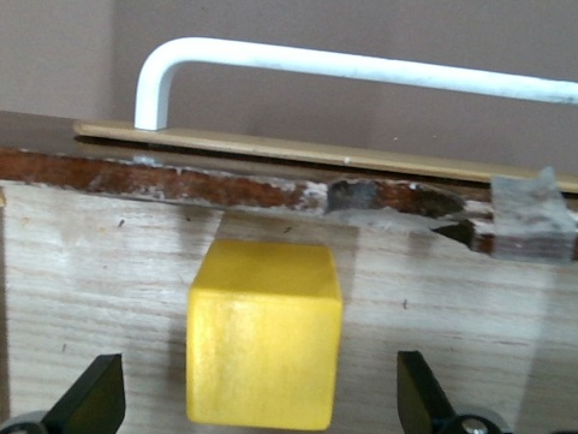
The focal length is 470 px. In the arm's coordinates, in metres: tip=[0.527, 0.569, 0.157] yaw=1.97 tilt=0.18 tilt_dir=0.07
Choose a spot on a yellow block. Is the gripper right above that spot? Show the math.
Yellow block: at (262, 334)
Spot straight below the gripper: (260, 361)
Gap right in the picture ≈ 0.003 m
Gap up in the picture ≈ 0.023 m
Picture right, in the arm's axes = (cos(yaw), sin(yaw)) = (cos(1.97), sin(1.97)) = (-0.389, 0.921)
Picture up, in the arm's axes = (-sin(yaw), cos(yaw)) = (-0.921, -0.389)
Move = gap right × picture right + gap up × picture up = 0.003 × (-0.389, 0.921) + 0.023 × (-0.921, -0.389) = (-0.022, -0.006) m
Target = tip + move = (0.527, 0.569) + (-0.022, -0.006) = (0.505, 0.563) m
Length of the move = √((-0.022)² + (-0.006)²) = 0.023 m
Lined up (within 0.02 m)? 0.023 ≥ 0.02, so no
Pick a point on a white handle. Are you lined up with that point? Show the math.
White handle: at (385, 77)
Spot straight below the gripper: (260, 361)
Gap right in the picture ≈ 0.040 m
Gap up in the picture ≈ 0.096 m
Picture right, in the arm's axes = (cos(yaw), sin(yaw)) = (cos(1.97), sin(1.97)) = (-0.389, 0.921)
Picture up, in the arm's axes = (-sin(yaw), cos(yaw)) = (-0.921, -0.389)
Move = gap right × picture right + gap up × picture up = 0.040 × (-0.389, 0.921) + 0.096 × (-0.921, -0.389) = (-0.104, -0.001) m
Target = tip + move = (0.527, 0.569) + (-0.104, -0.001) = (0.423, 0.568) m
Length of the move = √((-0.104)² + (-0.001)²) = 0.104 m
Lined up (within 0.02 m)? 0.104 ≥ 0.02, so no
